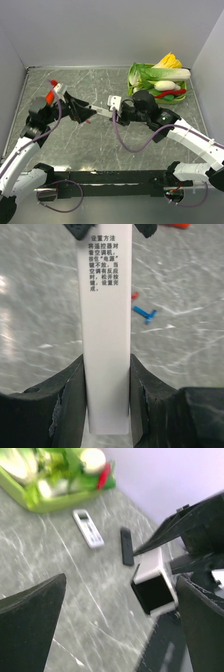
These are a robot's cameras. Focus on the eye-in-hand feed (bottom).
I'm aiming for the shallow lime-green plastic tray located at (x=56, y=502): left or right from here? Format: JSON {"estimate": "left"}
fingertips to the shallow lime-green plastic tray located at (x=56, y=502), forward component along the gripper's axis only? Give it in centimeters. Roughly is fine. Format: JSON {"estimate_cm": 33}
